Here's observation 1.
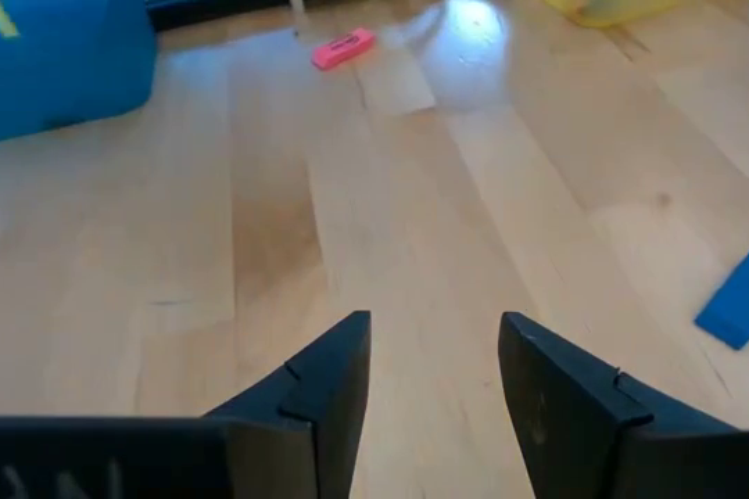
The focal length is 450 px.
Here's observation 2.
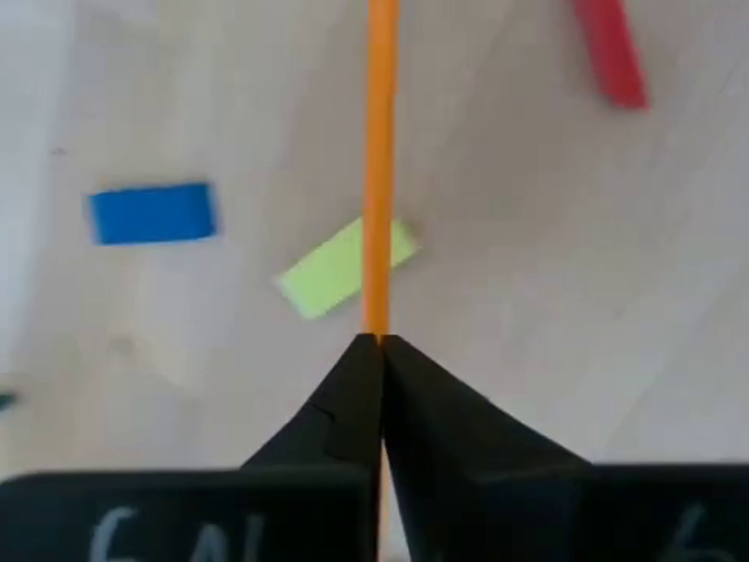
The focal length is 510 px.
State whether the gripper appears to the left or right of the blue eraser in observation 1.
left
